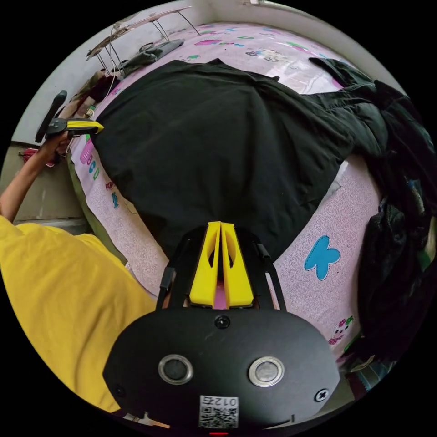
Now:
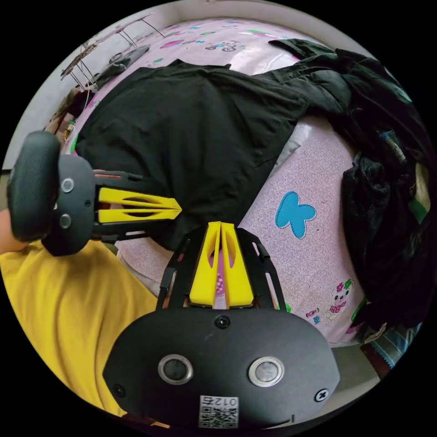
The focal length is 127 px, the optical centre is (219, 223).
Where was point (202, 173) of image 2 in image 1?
[244, 201]
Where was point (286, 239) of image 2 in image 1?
[309, 280]
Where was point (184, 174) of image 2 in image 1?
[222, 197]
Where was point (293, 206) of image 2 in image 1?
[323, 250]
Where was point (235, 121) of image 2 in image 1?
[285, 146]
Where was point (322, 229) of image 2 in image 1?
[341, 271]
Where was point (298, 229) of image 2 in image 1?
[322, 272]
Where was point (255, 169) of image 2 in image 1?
[298, 208]
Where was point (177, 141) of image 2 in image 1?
[219, 154]
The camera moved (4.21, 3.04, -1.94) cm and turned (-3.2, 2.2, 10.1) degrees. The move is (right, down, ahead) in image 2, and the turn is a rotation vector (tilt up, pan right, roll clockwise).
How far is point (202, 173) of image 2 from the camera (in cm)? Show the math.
Match in image 1: (244, 201)
Lens distortion: small
With the camera's turn undone = (244, 201) rotated by (3.2, -2.2, -10.1) degrees = (234, 190)
Disparity in x = 234 - 202 = 32 px
Pixels from centre = 234 - 219 = 15 px
Depth = (focal length × move right - pixels from centre × move ahead) / disparity = (127 × 4.21 - 15 × (-1.94)) / 32 = (534.67 - (-29.1)) / 32 = 563.77 / 32 = 17.6 cm
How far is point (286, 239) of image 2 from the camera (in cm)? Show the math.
Match in image 1: (309, 280)
Lens distortion: too large to triangulate
Depth ≈ 19.8 cm
